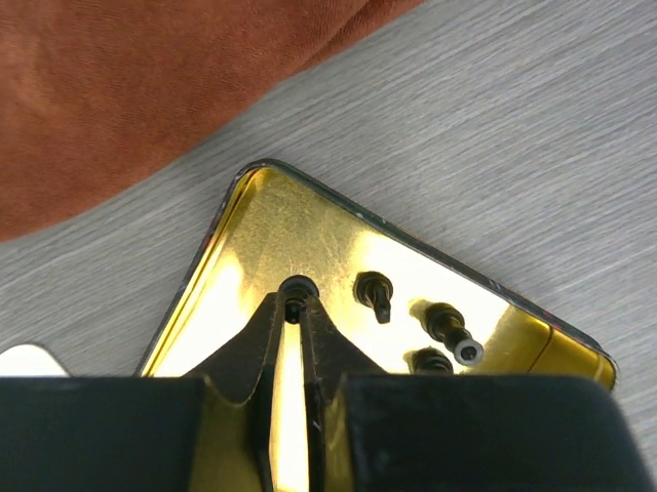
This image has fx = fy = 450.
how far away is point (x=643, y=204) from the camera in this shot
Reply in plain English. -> The distance between the camera and point (x=643, y=204) comes out to 222 mm.
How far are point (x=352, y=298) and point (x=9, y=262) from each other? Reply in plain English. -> Between point (x=352, y=298) and point (x=9, y=262), the distance is 175 mm.
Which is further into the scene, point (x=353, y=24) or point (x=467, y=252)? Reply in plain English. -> Given point (x=353, y=24) and point (x=467, y=252), the farther one from the lens is point (x=467, y=252).
